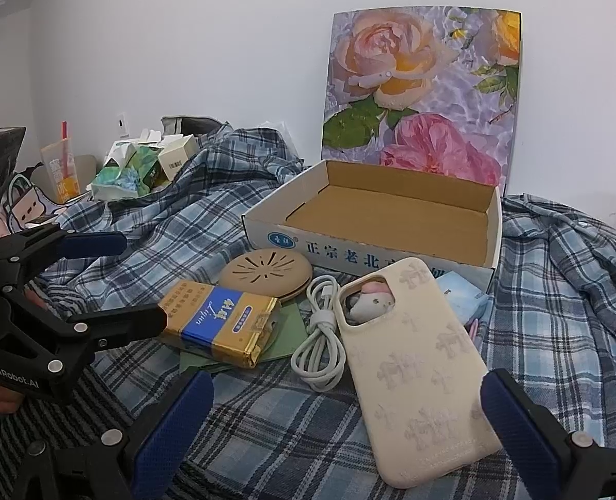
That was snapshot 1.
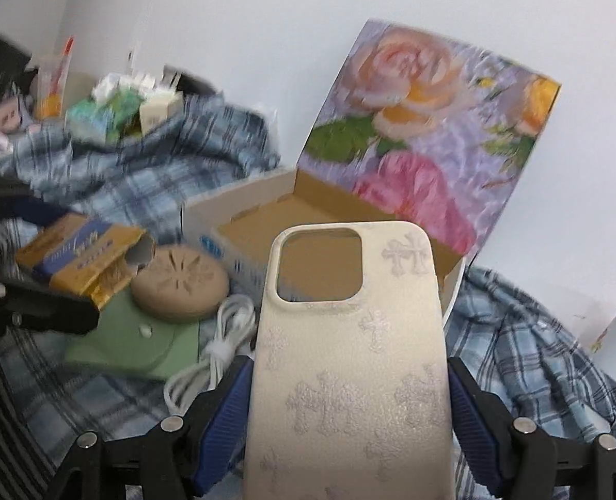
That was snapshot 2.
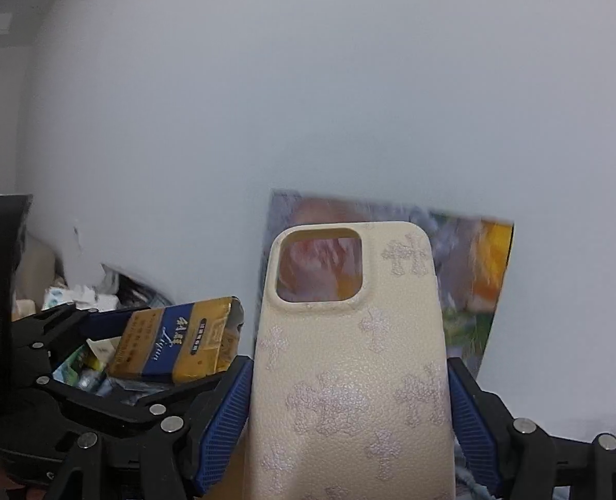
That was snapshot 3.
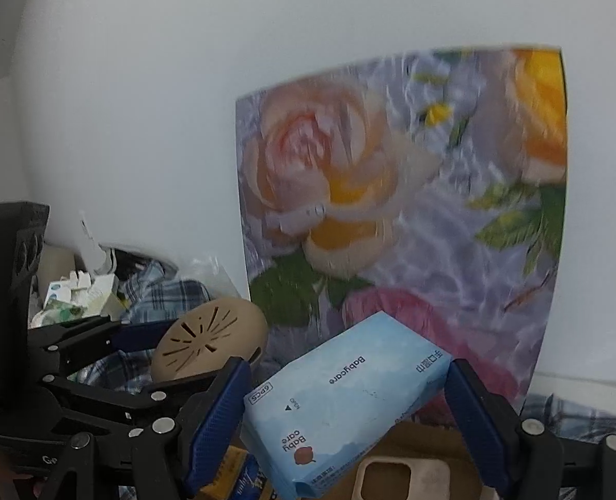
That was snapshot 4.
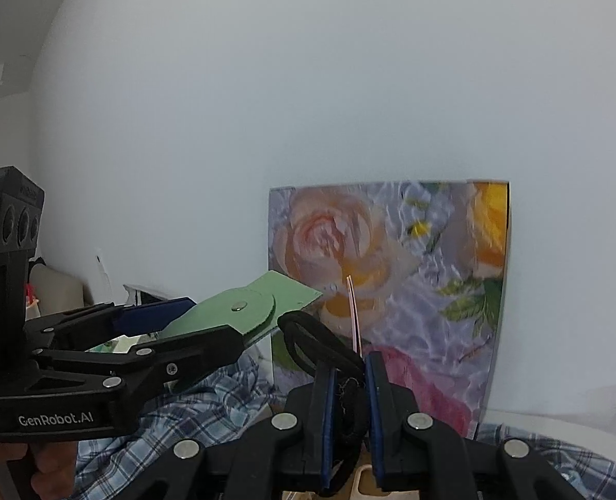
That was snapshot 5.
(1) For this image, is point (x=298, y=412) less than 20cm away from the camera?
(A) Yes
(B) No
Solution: (A)
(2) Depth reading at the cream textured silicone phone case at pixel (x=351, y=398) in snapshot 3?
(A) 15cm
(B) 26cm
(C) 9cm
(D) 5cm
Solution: (C)
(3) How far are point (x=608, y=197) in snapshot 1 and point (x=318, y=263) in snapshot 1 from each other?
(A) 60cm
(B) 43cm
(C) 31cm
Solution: (B)
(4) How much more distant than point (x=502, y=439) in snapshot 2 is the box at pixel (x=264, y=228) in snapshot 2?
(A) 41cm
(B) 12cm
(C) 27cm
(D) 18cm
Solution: (C)
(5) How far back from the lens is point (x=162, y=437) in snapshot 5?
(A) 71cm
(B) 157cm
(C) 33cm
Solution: (C)
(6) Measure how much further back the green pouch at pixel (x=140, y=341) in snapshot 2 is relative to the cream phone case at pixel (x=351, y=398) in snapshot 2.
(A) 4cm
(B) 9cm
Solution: (B)
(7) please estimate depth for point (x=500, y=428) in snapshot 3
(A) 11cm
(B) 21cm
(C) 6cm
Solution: (C)
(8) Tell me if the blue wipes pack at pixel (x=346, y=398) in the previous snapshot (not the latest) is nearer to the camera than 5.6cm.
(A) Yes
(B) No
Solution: (B)
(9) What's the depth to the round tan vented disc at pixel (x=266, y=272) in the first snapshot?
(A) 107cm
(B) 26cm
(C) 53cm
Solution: (B)
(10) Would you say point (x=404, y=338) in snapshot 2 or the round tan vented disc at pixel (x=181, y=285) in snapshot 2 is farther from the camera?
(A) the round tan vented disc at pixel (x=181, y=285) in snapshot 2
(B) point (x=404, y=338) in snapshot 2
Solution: (A)
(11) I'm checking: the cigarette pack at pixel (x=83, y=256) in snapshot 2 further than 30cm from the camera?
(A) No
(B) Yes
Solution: (A)
